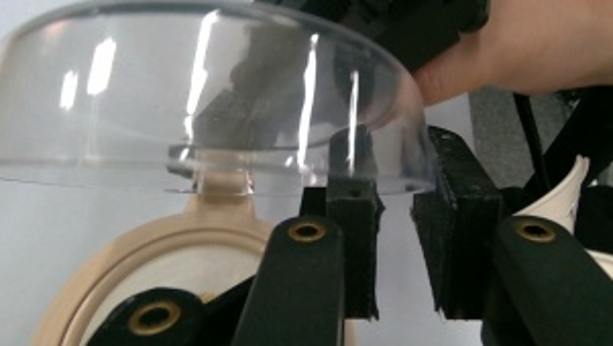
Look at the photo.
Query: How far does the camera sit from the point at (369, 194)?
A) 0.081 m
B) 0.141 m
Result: A
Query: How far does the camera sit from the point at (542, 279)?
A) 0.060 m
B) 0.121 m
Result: A
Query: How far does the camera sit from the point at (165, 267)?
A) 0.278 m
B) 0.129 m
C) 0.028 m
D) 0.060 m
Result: B
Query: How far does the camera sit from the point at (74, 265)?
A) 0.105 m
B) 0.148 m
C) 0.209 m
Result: C
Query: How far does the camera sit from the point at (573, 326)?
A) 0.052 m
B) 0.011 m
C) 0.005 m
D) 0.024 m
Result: A
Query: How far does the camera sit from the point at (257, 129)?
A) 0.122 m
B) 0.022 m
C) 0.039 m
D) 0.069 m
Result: D
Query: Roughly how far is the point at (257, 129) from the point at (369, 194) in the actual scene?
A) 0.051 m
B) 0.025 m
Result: B
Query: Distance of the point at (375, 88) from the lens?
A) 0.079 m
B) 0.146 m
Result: A
